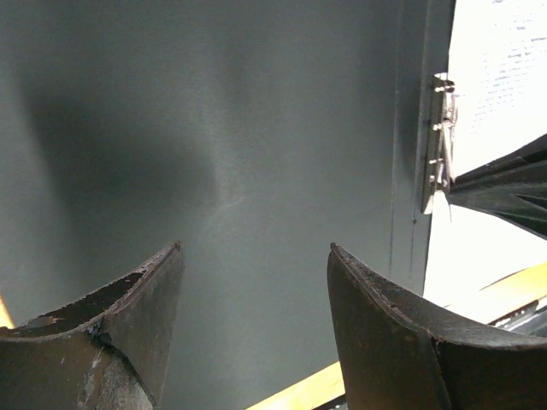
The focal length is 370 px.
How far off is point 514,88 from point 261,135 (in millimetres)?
202

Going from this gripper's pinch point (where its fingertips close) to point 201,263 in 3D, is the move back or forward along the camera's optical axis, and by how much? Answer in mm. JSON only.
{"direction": "forward", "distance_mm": 61}

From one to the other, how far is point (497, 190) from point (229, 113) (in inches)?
6.26

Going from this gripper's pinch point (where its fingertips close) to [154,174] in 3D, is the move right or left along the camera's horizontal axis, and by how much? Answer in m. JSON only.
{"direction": "left", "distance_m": 0.052}

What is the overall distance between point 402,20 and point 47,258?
23.1 cm

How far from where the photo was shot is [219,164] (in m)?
0.196

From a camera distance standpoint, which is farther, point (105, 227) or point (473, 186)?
point (473, 186)

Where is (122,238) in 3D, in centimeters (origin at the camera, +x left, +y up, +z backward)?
(7.7, -1.7, -18.5)

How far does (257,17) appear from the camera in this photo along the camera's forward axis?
0.180m

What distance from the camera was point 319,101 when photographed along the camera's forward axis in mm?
209

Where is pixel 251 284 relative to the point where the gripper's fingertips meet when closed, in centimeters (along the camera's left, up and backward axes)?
(0.6, -3.1, -8.2)

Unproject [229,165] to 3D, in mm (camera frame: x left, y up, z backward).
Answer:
(24, 21, -199)

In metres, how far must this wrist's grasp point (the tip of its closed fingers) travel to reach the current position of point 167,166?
0.069

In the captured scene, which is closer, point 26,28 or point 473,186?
point 26,28

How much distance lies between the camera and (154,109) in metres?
0.172

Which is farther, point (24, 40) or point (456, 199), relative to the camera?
point (456, 199)

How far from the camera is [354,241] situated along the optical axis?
25.7 centimetres

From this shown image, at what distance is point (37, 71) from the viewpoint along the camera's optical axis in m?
0.147

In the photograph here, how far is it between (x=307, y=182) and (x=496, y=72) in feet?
0.522

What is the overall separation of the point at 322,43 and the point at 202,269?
0.465 ft

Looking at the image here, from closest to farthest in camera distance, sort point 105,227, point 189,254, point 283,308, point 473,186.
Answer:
point 105,227, point 189,254, point 473,186, point 283,308

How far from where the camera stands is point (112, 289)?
0.092m

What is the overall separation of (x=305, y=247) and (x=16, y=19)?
0.186 m

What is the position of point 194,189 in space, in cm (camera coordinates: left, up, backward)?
(4.2, 0.8, -19.4)

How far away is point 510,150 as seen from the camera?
29.8cm

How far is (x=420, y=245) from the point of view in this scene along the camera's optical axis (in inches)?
11.44

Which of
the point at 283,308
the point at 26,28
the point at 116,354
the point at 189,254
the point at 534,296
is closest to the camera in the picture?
the point at 116,354
